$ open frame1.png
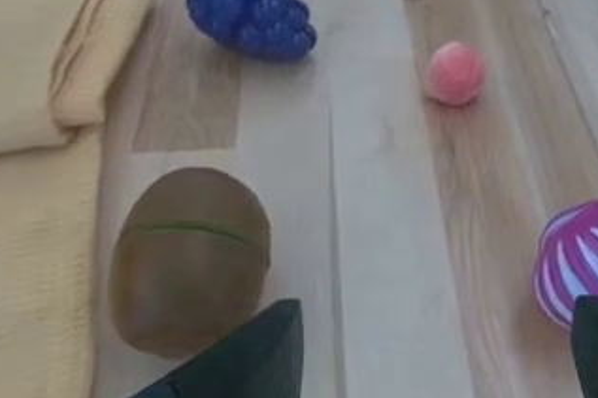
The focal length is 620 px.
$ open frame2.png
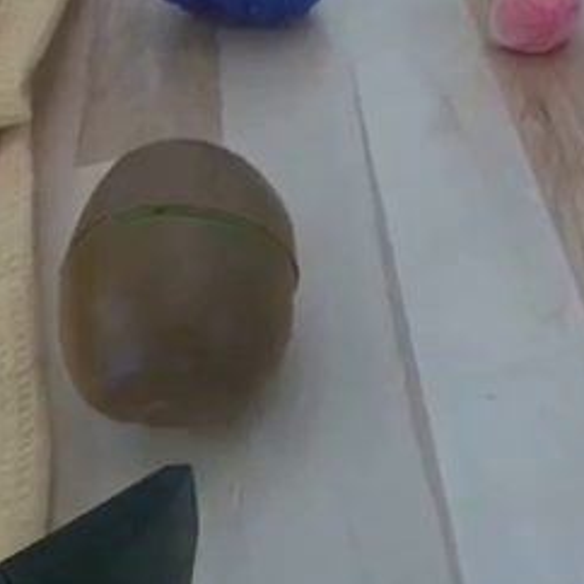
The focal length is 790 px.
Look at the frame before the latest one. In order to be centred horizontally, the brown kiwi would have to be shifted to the right.
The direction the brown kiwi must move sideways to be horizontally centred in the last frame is right.
